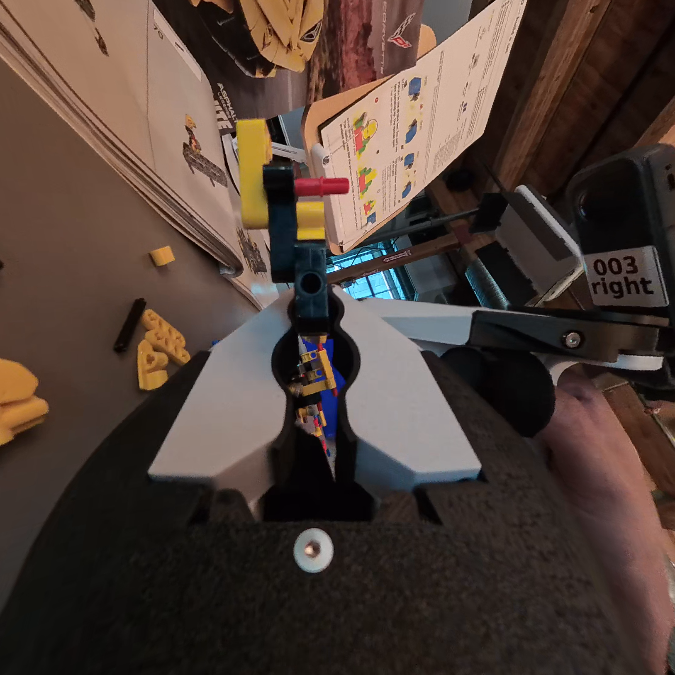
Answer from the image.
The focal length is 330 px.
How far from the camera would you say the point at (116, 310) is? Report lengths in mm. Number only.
127
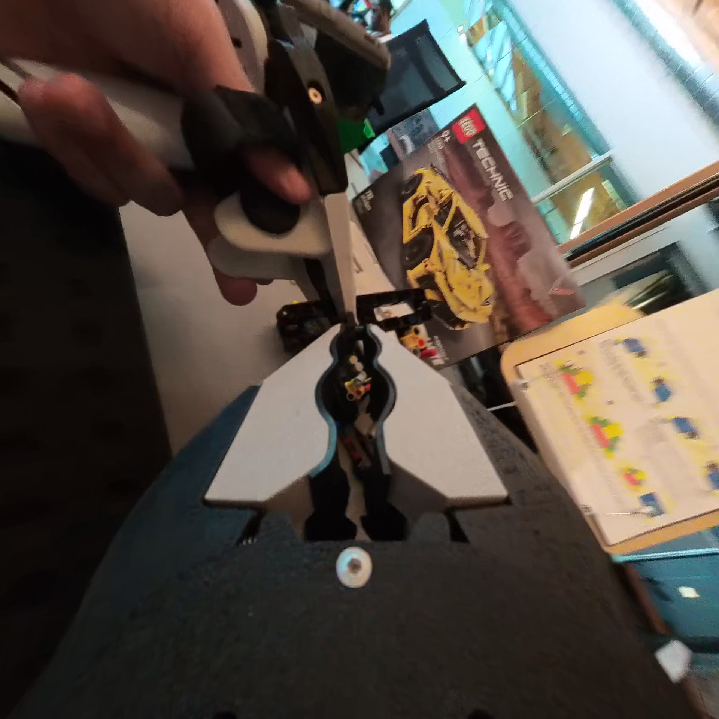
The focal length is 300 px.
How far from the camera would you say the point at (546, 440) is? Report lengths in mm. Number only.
460
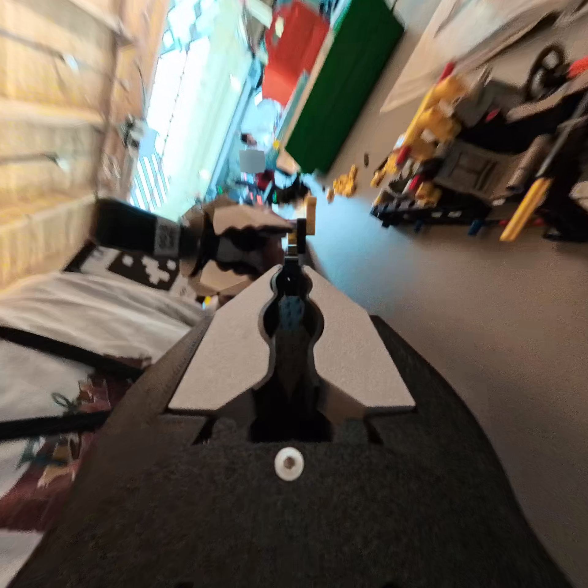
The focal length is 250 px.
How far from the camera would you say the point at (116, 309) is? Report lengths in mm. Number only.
342
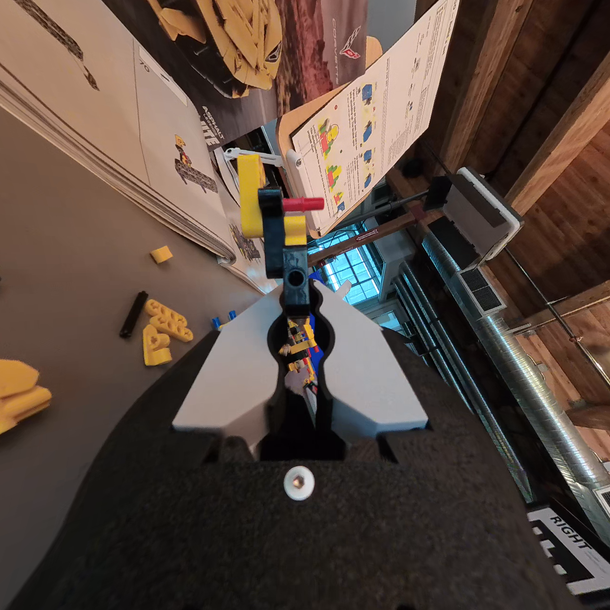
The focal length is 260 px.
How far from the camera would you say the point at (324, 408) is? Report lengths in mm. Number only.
76
